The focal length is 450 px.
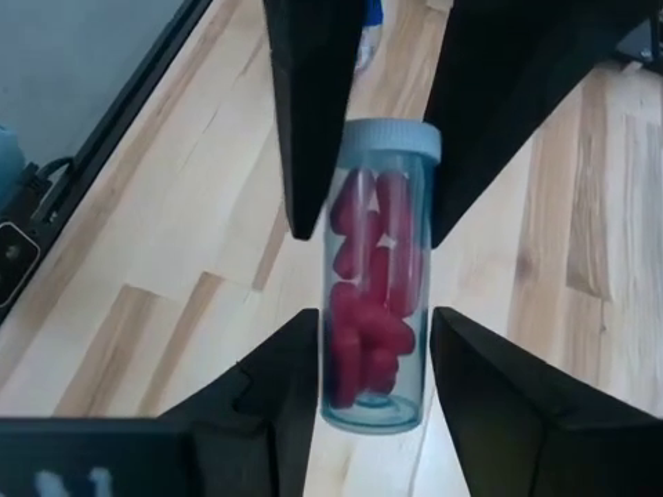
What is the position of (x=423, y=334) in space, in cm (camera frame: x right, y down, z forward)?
(2.0, 1.9, 9.9)

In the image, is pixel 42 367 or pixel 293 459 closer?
pixel 293 459

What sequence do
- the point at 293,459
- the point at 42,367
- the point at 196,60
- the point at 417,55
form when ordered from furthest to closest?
1. the point at 417,55
2. the point at 196,60
3. the point at 42,367
4. the point at 293,459

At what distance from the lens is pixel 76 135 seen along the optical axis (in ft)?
1.086

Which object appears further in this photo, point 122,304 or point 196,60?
point 196,60

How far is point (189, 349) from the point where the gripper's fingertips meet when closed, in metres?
0.211

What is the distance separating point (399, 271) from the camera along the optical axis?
0.094 meters

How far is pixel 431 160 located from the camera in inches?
3.80

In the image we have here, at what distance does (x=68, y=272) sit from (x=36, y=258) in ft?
0.066

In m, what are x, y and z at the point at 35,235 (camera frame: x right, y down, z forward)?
(-0.183, -0.008, 0.277)

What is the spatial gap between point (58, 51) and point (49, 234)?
1.282m

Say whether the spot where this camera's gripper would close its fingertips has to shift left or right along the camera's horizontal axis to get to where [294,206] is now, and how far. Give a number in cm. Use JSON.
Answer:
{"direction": "left", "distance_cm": 1.9}

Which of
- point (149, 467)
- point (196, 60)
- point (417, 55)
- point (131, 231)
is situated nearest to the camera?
point (149, 467)

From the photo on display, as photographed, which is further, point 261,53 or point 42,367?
point 261,53

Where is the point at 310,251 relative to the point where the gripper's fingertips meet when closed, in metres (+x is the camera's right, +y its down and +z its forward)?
(-0.027, -0.017, 0.220)

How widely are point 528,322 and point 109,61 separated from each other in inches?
54.46

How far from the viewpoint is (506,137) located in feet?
0.300

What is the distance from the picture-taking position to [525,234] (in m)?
0.368

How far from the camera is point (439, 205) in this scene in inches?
3.98

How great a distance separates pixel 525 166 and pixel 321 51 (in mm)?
368

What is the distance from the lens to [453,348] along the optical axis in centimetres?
8.8

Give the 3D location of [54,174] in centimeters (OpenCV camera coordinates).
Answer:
(-18.7, -5.0, 30.3)

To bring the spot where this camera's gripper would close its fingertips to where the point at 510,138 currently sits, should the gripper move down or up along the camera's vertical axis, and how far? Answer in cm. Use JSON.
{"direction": "up", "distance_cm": 4.2}

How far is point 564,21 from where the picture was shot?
0.256 feet

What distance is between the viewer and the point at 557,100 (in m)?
0.088
